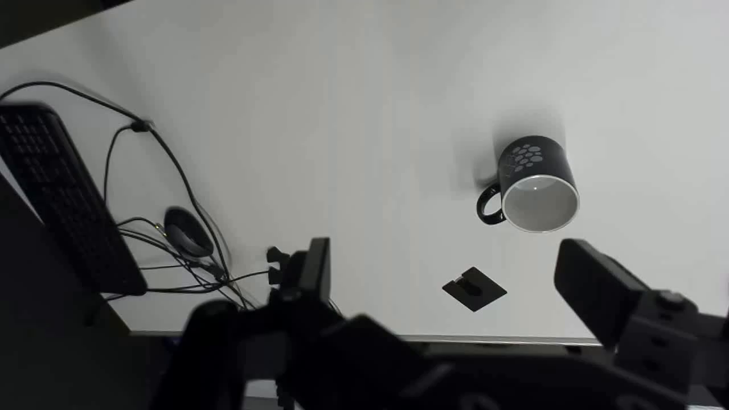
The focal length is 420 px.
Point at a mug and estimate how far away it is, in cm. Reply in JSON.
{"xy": [535, 172], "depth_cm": 46.4}
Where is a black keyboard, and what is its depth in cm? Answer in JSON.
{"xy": [39, 152], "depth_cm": 77.6}
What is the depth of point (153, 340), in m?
1.304
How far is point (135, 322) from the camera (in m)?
1.112
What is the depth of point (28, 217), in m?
1.048
